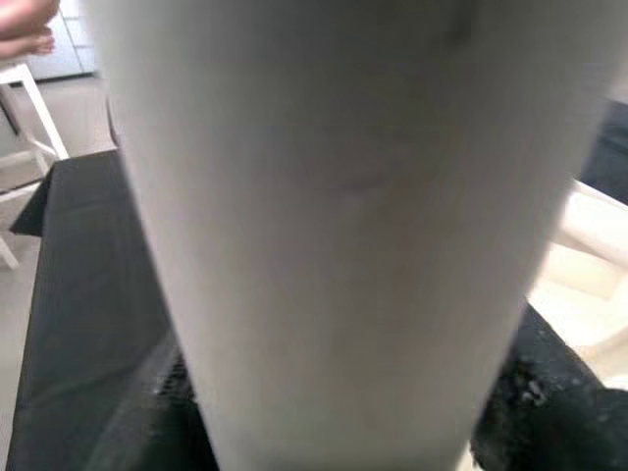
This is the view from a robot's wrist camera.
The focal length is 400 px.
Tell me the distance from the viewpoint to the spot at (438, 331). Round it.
2 in
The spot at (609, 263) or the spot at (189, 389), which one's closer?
the spot at (189, 389)
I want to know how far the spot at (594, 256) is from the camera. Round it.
11 in
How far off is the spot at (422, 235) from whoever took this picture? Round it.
2 in
